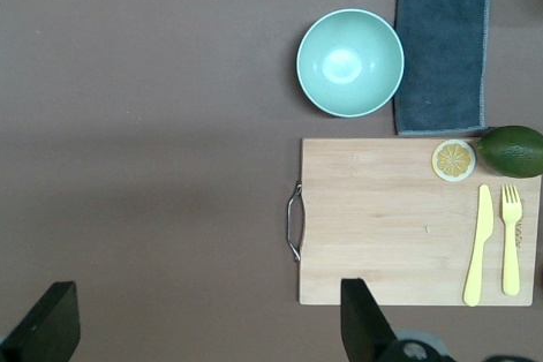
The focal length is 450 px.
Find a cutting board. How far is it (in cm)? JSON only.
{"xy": [390, 225], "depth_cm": 61.4}
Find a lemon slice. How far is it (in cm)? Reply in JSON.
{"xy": [453, 157], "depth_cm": 60.2}
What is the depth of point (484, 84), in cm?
60.4
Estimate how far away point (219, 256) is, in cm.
63.1
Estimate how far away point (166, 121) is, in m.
0.614
